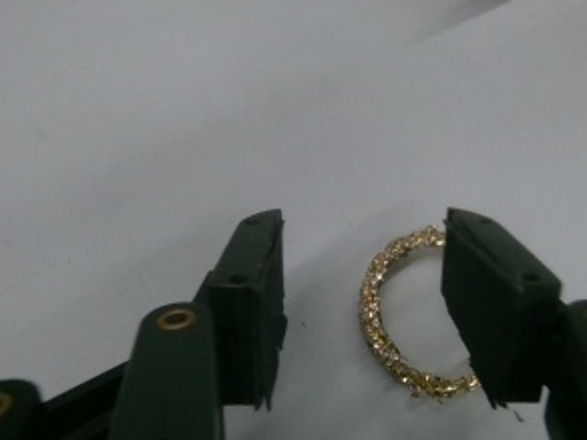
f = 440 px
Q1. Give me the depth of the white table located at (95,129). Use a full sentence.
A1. The range from the camera to the white table located at (95,129) is 15.5 centimeters.

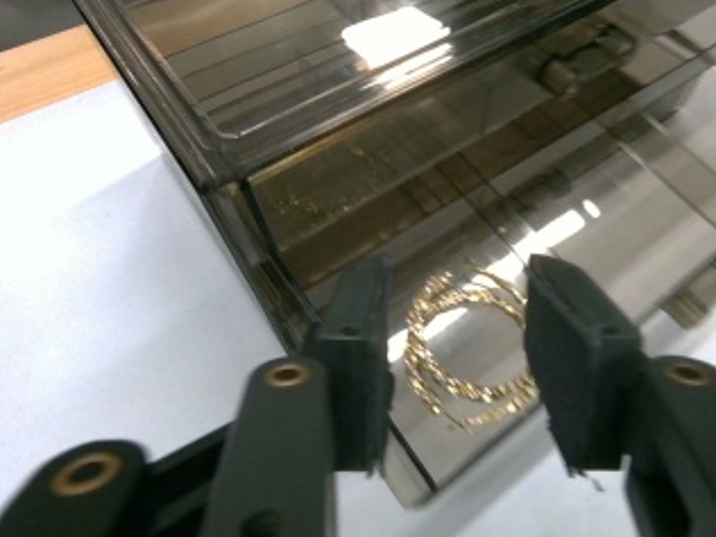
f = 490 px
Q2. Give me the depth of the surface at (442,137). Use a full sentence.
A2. The range from the camera to the surface at (442,137) is 13.8 centimeters.

